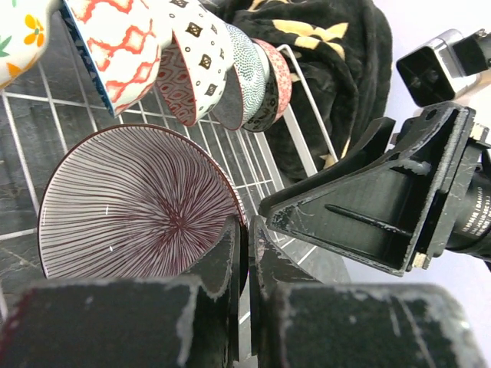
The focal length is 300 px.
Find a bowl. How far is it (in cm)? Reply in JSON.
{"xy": [136, 201], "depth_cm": 16.7}
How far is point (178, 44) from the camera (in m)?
0.206
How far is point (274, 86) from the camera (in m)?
0.336
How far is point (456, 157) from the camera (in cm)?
16.3
